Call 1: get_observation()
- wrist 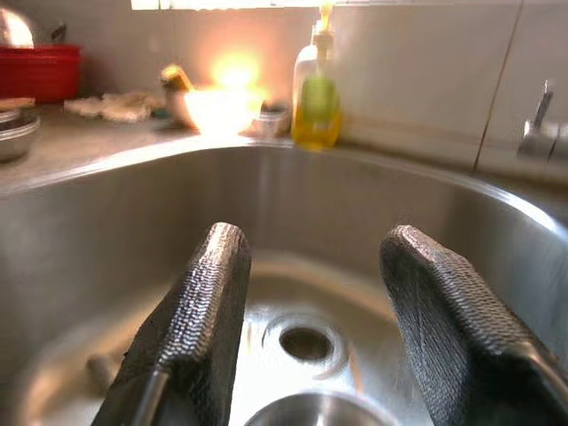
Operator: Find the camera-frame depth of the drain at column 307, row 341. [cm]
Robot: 44.8 centimeters
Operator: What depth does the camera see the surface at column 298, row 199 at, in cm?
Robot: 52.8 centimeters
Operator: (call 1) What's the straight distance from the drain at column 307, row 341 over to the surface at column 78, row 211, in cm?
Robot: 30.0 centimeters
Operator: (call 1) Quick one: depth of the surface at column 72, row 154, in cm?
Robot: 41.8 centimeters
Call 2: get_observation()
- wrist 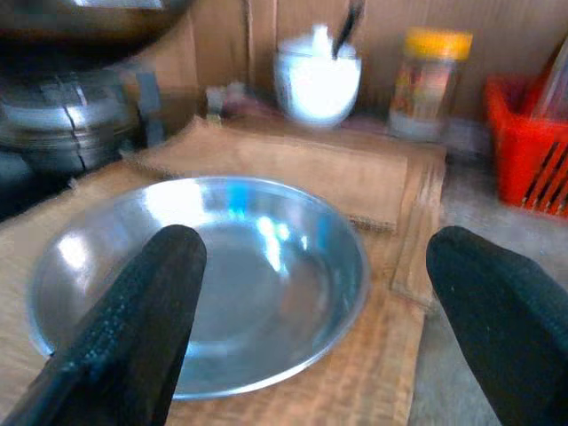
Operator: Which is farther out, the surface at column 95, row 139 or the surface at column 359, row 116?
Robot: The surface at column 359, row 116
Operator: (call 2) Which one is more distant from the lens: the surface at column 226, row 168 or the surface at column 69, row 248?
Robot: The surface at column 226, row 168
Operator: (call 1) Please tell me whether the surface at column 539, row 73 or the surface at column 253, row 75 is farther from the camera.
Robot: The surface at column 253, row 75
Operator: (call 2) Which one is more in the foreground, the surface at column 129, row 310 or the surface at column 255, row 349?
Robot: The surface at column 129, row 310
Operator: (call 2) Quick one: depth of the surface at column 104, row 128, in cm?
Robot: 40.2 centimeters
